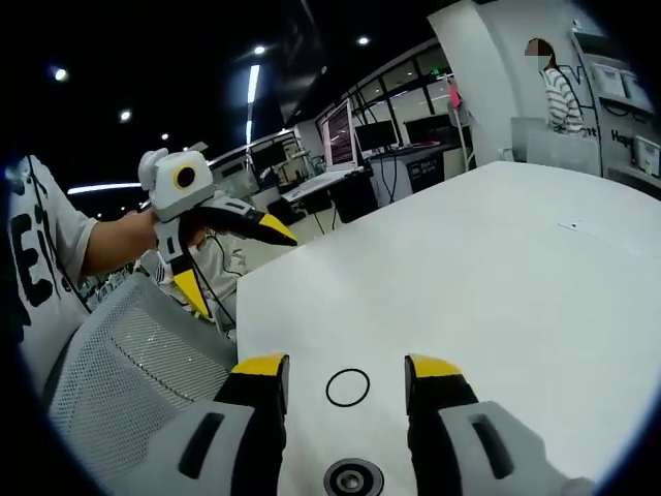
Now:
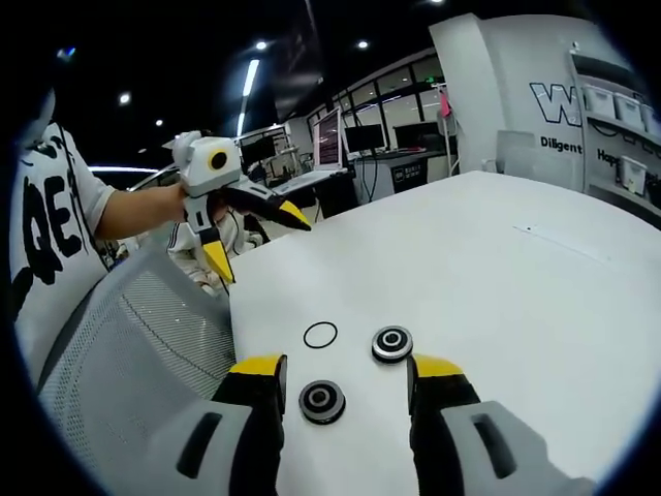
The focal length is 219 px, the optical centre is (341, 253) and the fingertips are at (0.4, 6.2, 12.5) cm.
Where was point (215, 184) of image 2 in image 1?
[186, 204]
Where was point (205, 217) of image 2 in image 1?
[176, 243]
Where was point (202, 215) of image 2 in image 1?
[174, 241]
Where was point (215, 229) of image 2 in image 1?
[187, 256]
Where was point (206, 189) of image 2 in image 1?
[176, 211]
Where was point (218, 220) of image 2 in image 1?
[198, 244]
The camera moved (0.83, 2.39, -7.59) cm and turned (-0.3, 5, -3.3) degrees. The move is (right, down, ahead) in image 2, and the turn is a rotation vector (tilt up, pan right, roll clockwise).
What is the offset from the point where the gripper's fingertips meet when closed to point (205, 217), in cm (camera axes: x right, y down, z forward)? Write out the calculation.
In image 1: (176, 243)
Lens distortion: too large to triangulate
Estimated depth ≈ 21.2 cm
Right of the camera ≈ -15.5 cm
Down from the camera ≈ -4.2 cm
Offset = (right, down, depth) − fingertips = (-15.5, -4.2, 21.2) − (0.4, 6.2, 12.5) = (-15.9, -10.4, 8.7) cm
Between the fingers? no
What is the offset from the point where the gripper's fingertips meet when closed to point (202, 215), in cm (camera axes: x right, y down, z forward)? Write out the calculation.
In image 1: (174, 241)
Lens distortion: too large to triangulate
Estimated depth ≈ 21.2 cm
Right of the camera ≈ -15.9 cm
Down from the camera ≈ -4.4 cm
Offset = (right, down, depth) − fingertips = (-15.9, -4.4, 21.2) − (0.4, 6.2, 12.5) = (-16.3, -10.6, 8.7) cm
Between the fingers? no
